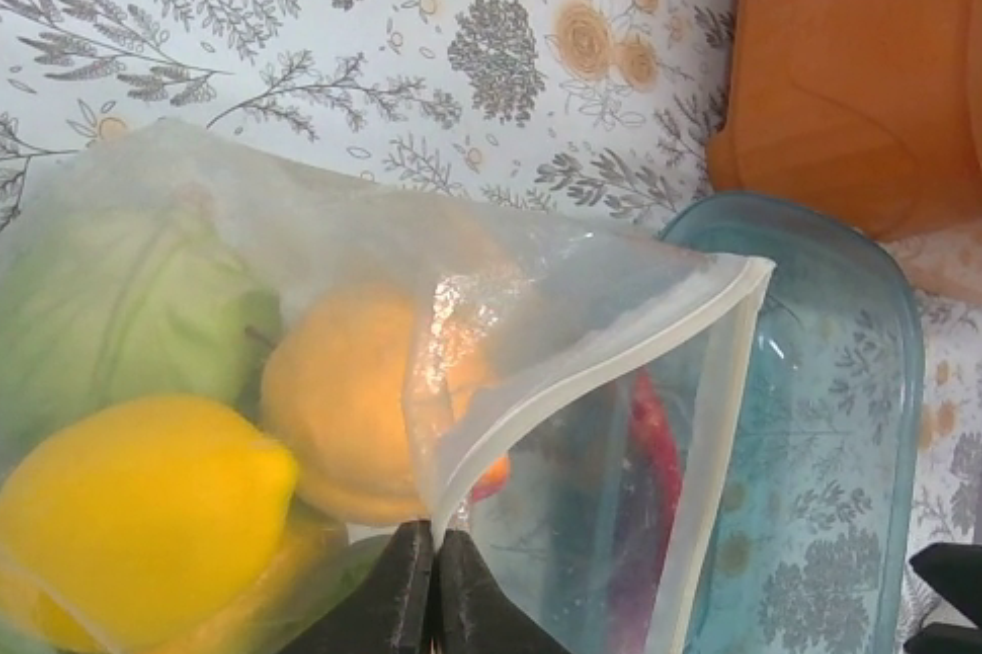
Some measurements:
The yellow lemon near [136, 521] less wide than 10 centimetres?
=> Yes
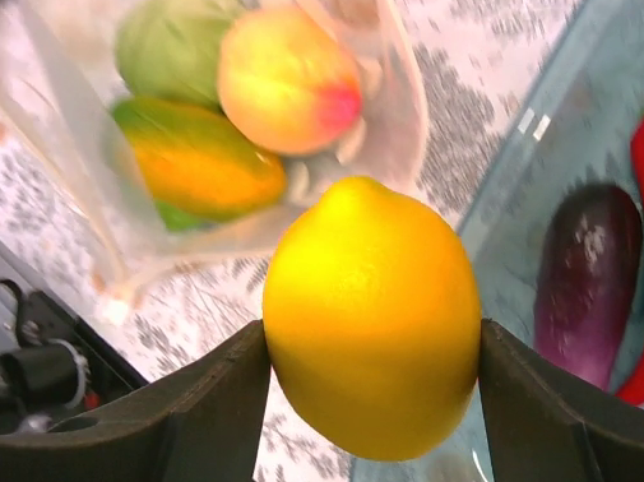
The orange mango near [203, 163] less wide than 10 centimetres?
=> Yes
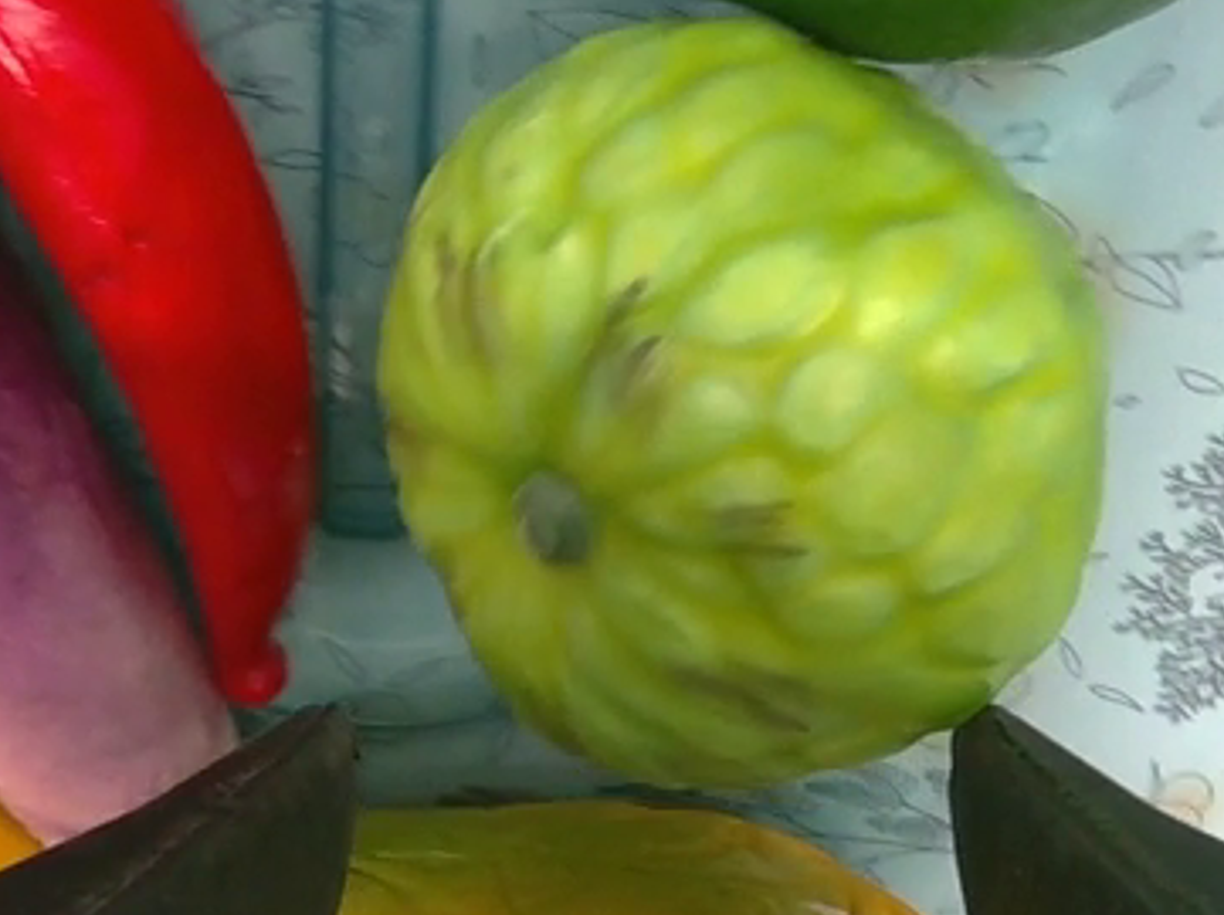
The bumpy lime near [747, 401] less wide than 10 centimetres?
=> Yes
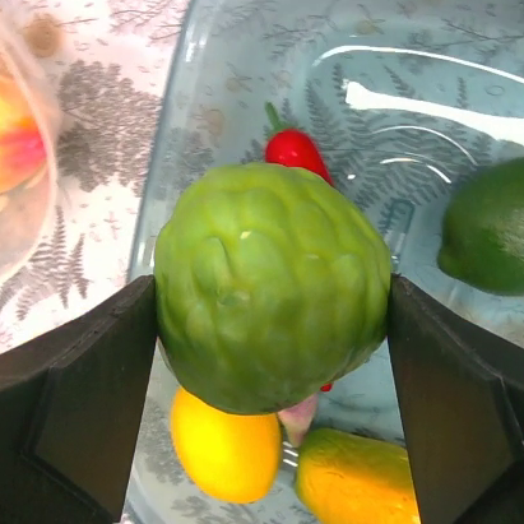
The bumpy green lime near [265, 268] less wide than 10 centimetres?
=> Yes
